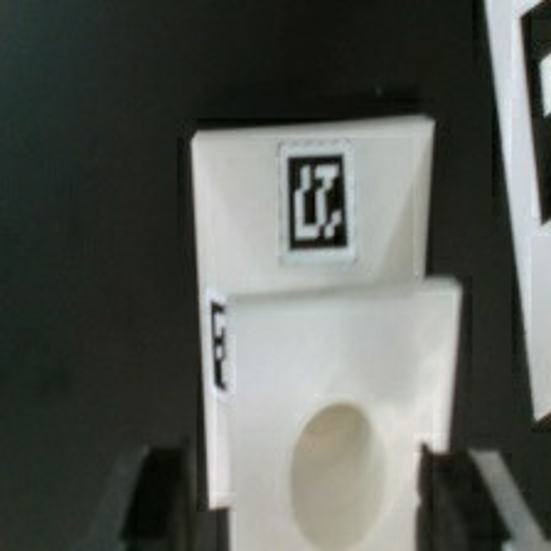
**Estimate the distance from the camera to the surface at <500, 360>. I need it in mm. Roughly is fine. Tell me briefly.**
The camera is 169 millimetres from the surface at <500, 360>.

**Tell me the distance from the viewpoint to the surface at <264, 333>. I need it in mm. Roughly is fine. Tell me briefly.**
92 millimetres, roughly.

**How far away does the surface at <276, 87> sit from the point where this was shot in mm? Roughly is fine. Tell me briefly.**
About 144 millimetres.

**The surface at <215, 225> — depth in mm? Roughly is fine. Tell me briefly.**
Close to 135 millimetres.

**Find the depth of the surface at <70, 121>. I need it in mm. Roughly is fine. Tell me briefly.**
I'd say 142 millimetres.

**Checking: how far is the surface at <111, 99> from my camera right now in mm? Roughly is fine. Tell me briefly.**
Its depth is about 141 millimetres.

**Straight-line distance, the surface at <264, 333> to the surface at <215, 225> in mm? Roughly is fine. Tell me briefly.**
About 50 millimetres apart.

